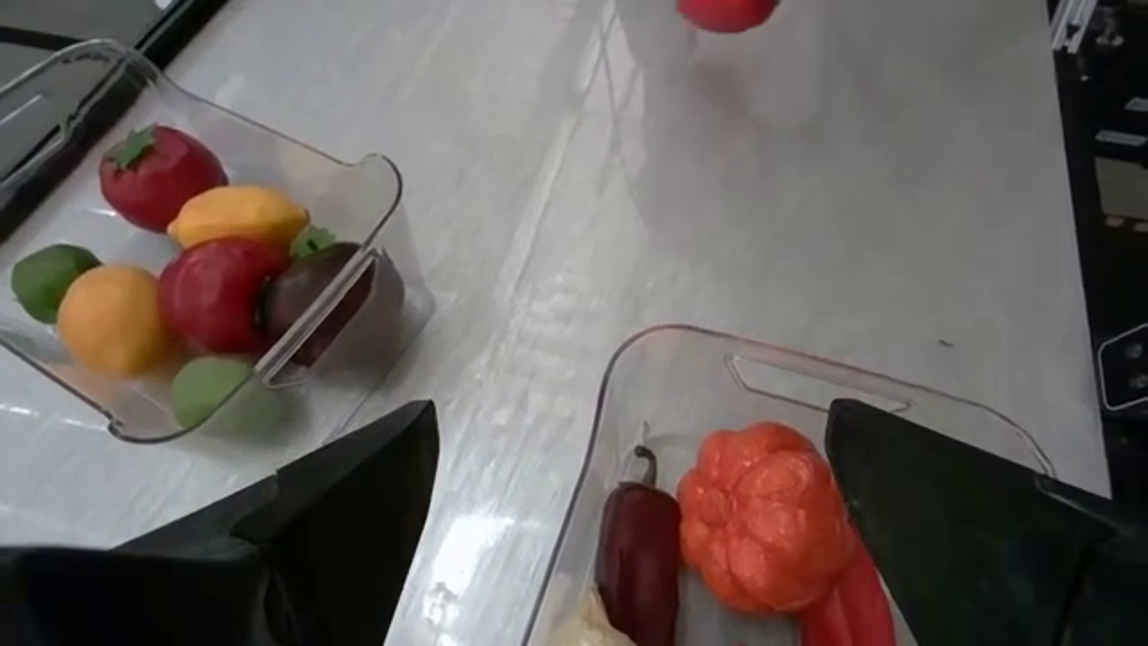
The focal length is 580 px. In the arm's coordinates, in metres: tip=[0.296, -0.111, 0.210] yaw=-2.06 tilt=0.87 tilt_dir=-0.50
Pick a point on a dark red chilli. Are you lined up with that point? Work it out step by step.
Dark red chilli: pixel (635, 549)
Spot straight below the gripper: (598, 572)
Gap right in the picture ~ 0.018 m
Gap up in the picture ~ 0.009 m
Picture right, in the arm's axes = (cos(yaw), sin(yaw)) = (cos(-2.06), sin(-2.06)) = (-0.470, -0.883)
Picture up, in the arm's axes = (-sin(yaw), cos(yaw)) = (0.883, -0.470)
Move = gap right * picture right + gap up * picture up = 0.018 * (-0.470, -0.883) + 0.009 * (0.883, -0.470) = (-0.001, -0.020) m
Target = tip + move = (0.296, -0.111) + (-0.001, -0.020) = (0.295, -0.131) m
Distance to move = sqrt((-0.001)**2 + (-0.020)**2) = 0.02002 m
Lined up (within 0.02 m)? 0.02002 >= 0.02, so no
